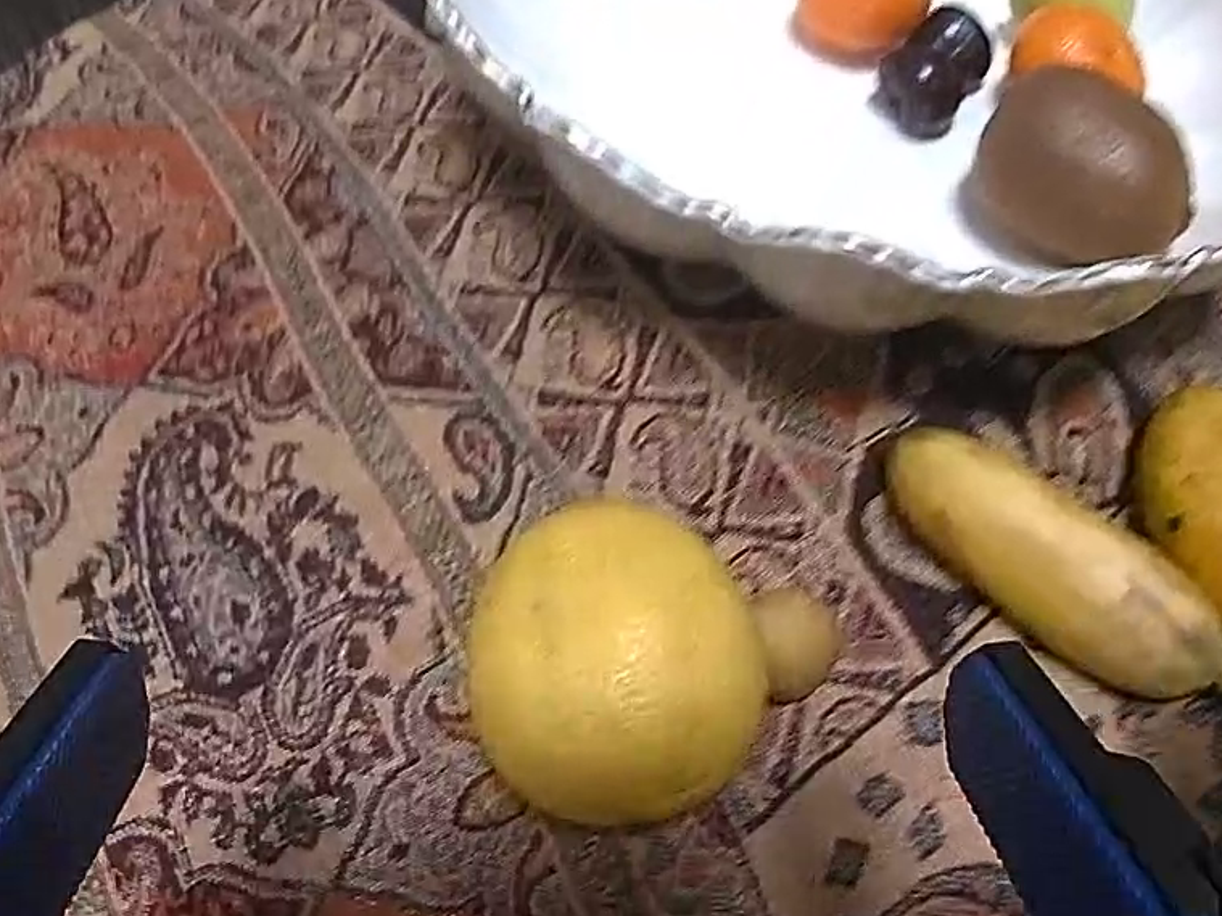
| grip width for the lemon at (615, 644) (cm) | 5.1 |
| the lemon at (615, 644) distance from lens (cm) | 15.6 |
